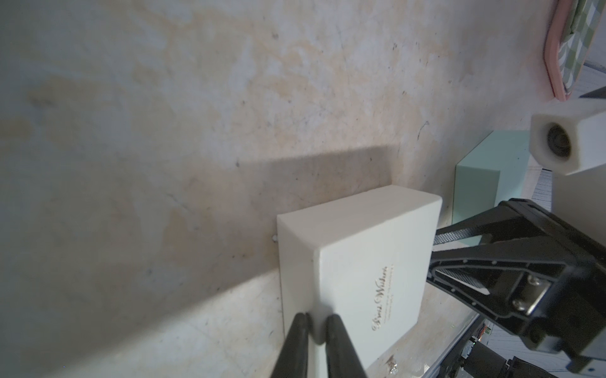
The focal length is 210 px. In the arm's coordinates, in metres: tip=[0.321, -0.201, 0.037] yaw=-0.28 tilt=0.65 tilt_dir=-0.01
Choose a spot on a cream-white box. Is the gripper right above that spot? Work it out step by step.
Cream-white box: at (354, 244)
Spot straight below the gripper: (293, 300)
Offset right in the picture ≈ 0.015 m
Offset up in the picture ≈ 0.035 m
Picture right, in the arm's axes = (cos(yaw), sin(yaw)) = (cos(-0.28), sin(-0.28)) = (0.961, -0.276)
Picture up, in the arm's axes = (-sin(yaw), cos(yaw)) = (0.276, 0.961)
Move = offset right × picture right + offset up × picture up = 0.015 × (0.961, -0.276) + 0.035 × (0.276, 0.961) = (0.024, 0.029) m
Target = tip + move = (0.321, -0.201) + (0.024, 0.029) = (0.345, -0.172) m
Distance to move = √(0.024² + 0.029²) = 0.038 m
Lined up (within 0.02 m)? 0.038 ≥ 0.02, so no
